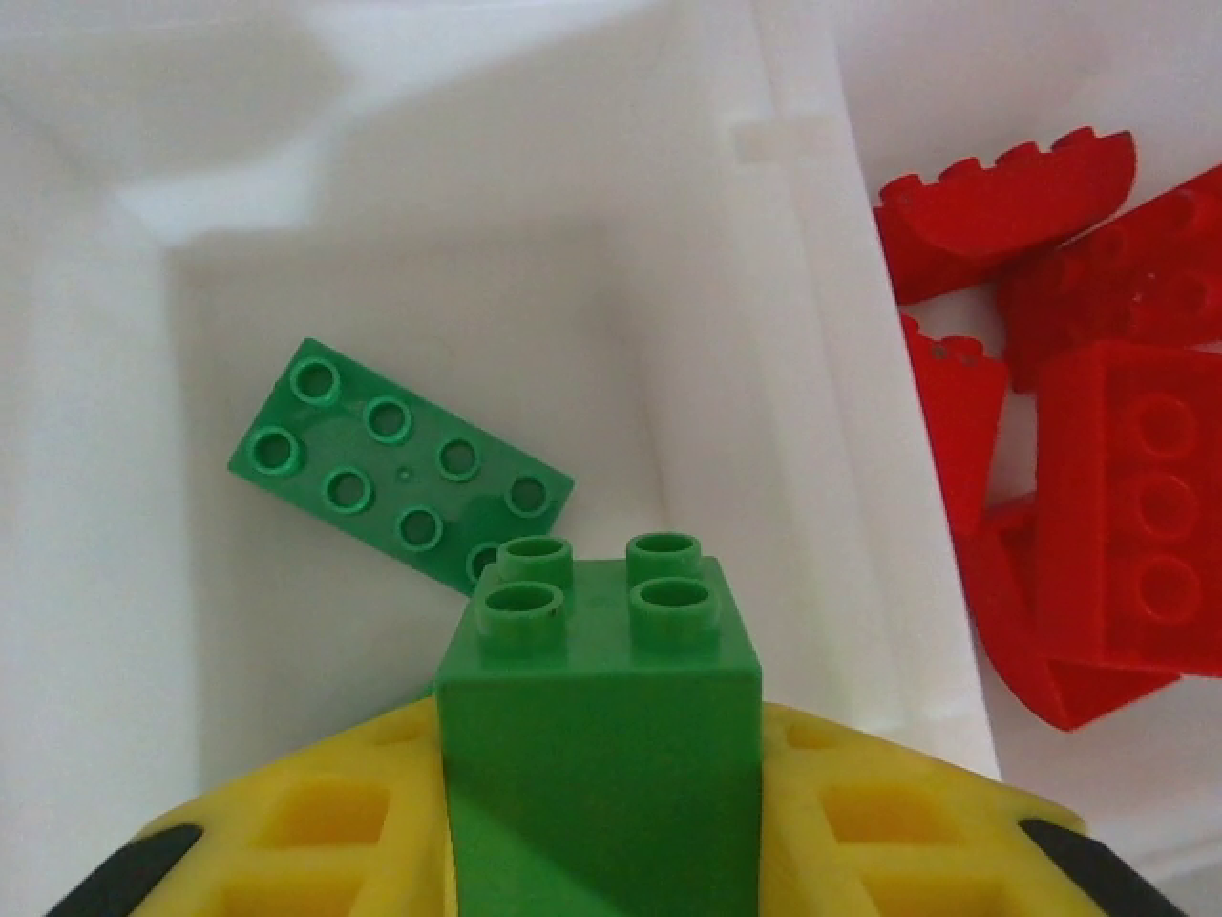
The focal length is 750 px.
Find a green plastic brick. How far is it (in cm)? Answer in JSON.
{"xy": [346, 444], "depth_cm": 14.9}
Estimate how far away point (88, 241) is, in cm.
12.1
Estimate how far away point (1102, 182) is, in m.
0.161
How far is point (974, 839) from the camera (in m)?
0.060
